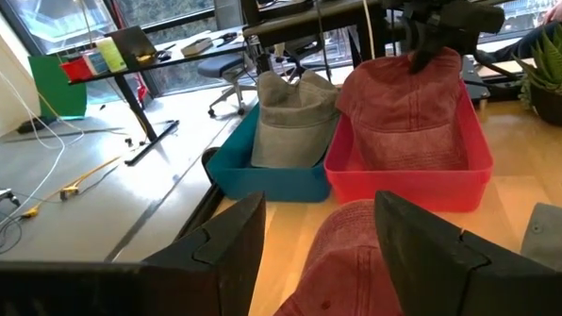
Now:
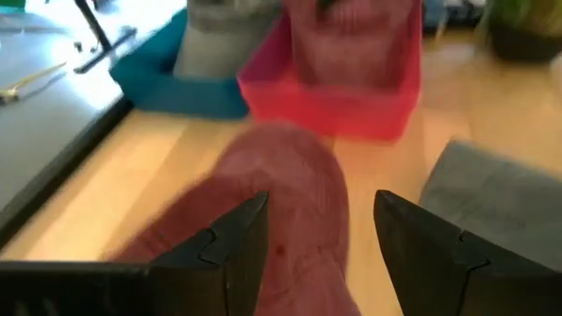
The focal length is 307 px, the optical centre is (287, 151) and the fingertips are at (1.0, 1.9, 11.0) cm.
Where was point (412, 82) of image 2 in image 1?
[481, 158]
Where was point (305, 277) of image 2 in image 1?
out of view
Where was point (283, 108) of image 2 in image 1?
[367, 188]
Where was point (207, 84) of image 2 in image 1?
[291, 171]
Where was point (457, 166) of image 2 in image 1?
[550, 227]
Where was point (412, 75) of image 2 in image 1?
[480, 152]
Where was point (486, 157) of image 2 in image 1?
out of view
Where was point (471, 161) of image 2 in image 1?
out of view
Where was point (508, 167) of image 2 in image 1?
out of view
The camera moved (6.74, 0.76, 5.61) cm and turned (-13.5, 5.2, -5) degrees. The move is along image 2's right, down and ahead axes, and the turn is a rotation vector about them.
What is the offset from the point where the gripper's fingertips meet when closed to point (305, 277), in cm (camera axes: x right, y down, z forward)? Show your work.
Same point in image 1: out of view, so can't triangulate
Depth ≈ 20.8 cm
Right of the camera = (x - centre x) × depth / focal length = (305 - 287) × 20.8 / 307 = 1.2 cm
Down from the camera = (y - centre y) × depth / focal length = (277 - 151) × 20.8 / 307 = 8.5 cm
From the fingertips = (right, down, depth) - fingertips = (1.2, 8.5, 20.8) - (1.0, 1.9, 11.0) = (0.2, 6.6, 9.8) cm
Between the fingers? no
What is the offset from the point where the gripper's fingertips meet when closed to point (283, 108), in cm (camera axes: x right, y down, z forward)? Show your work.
Same point in image 1: (367, 188)
Lens distortion: small
With the camera's turn undone = (367, 188) rotated by (13.5, -5.2, 5) degrees = (337, 121)
Parallax in x = 337 - 283 = 54 px
Pixels from centre = 337 - 287 = 50 px
Depth = (focal length × move right - pixels from centre × move ahead) / parallax = (307 × 6.74 - 50 × 5.61) / 54 = (2069.18 - 280.5) / 54 = 1788.68 / 54 = 33.1 cm
Right of the camera = (x - centre x) × depth / focal length = (283 - 287) × 33.1 / 307 = -0.4 cm
Down from the camera = (y - centre y) × depth / focal length = (108 - 151) × 33.1 / 307 = -4.6 cm
From the fingertips = (right, down, depth) - fingertips = (-0.4, -4.6, 33.1) - (1.0, 1.9, 11.0) = (-1.4, -6.5, 22.1) cm
Between the fingers? no
